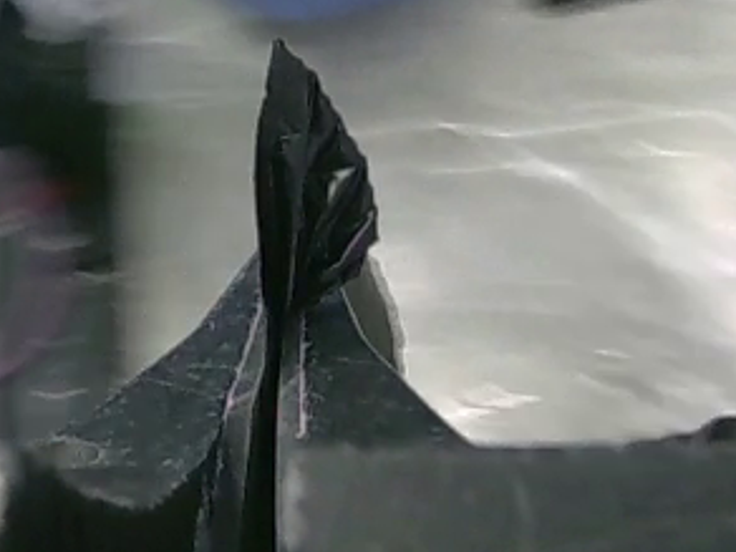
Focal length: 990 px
[INFO] lens-to-point at x=714, y=142 distance: 50.9 centimeters.
[INFO] distance between the point at x=714, y=142 and the point at x=409, y=49: 19.6 centimeters.
[INFO] depth reading for the point at x=409, y=49: 61.0 centimeters.
[INFO] direct distance the point at x=127, y=79–the point at x=659, y=1: 37.0 centimeters.
[INFO] the point at x=734, y=44 camera distance: 52.4 centimeters.
[INFO] front-most of the point at x=94, y=255, the point at x=659, y=1: The point at x=659, y=1.
[INFO] line length the point at x=734, y=44 to the point at x=3, y=152: 49.9 centimeters.
[INFO] sensor-to-point at x=3, y=152 distance: 71.0 centimeters.
